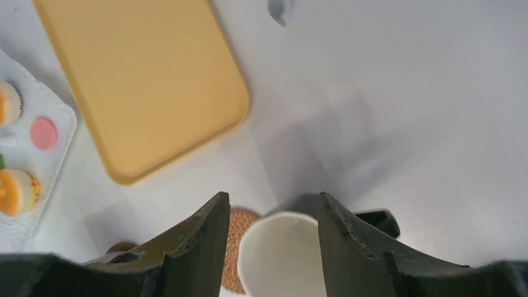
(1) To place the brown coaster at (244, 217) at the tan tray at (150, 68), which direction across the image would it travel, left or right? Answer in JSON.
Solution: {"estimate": "left"}
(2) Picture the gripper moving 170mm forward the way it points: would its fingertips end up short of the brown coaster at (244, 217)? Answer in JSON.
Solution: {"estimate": false}
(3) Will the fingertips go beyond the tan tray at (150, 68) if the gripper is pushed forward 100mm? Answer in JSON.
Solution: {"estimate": false}
